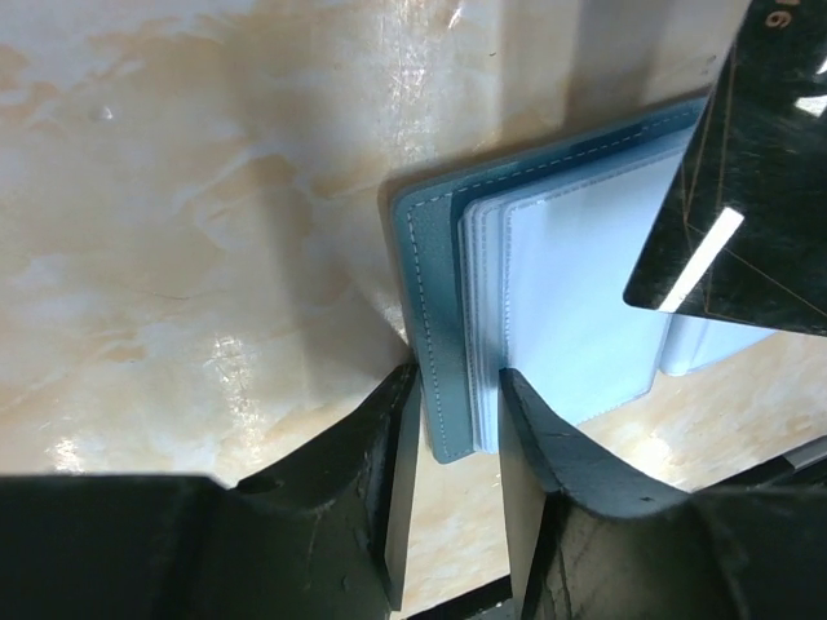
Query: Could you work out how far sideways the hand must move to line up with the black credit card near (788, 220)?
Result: right: 5.4 centimetres
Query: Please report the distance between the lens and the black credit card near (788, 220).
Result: 8.9 centimetres
